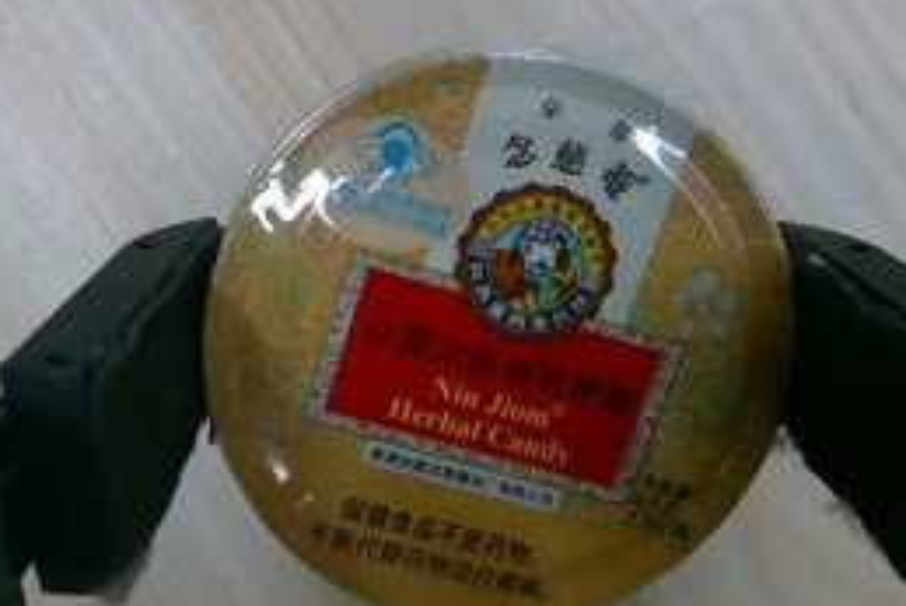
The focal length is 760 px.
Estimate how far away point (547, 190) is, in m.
0.075
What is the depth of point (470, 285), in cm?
7.6
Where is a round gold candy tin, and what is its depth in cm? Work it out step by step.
Location: (501, 306)
Opposite edges: (208, 338), (788, 338)
Size in the image = 788 - 208 = 580 px
Real size ≈ 6.1 cm
Distance from the camera = focal length · real size / size in the image = 760 · 6.1 / 580 = 8.0 cm
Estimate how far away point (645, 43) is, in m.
0.131
